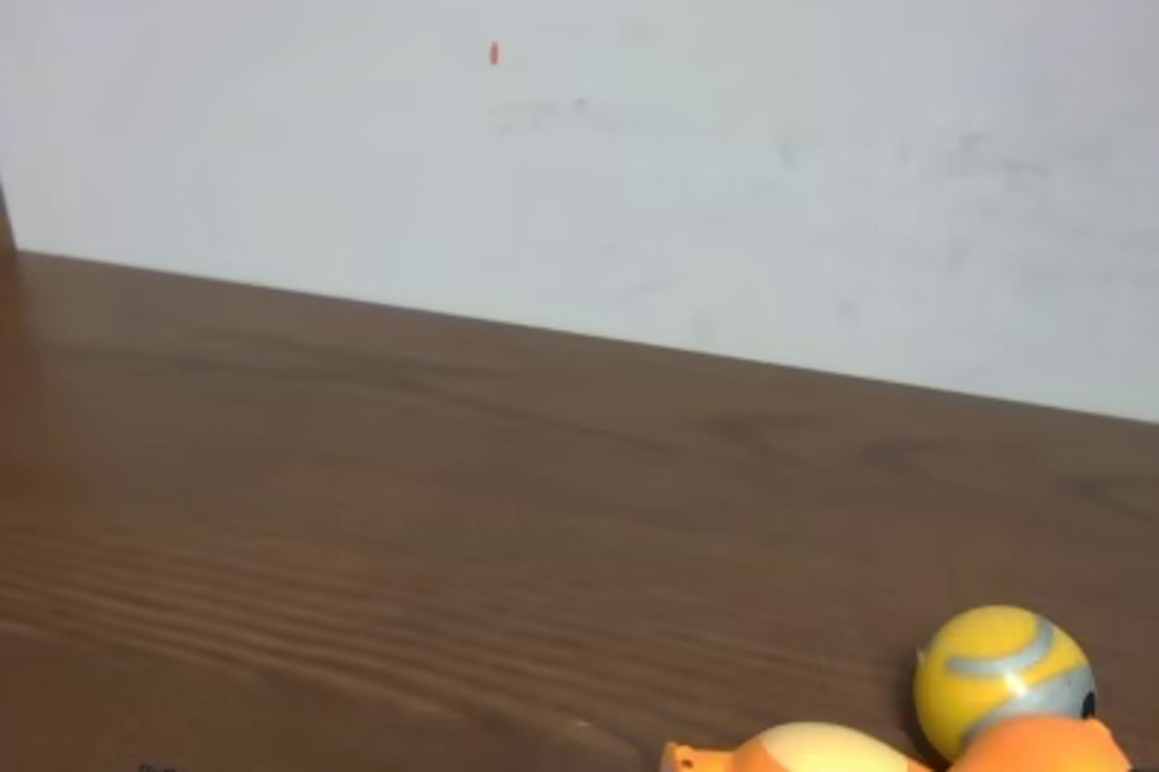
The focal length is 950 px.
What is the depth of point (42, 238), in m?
0.64
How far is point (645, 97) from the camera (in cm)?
53.5
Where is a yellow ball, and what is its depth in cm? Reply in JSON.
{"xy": [1008, 671], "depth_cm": 29.9}
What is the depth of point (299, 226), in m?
0.61
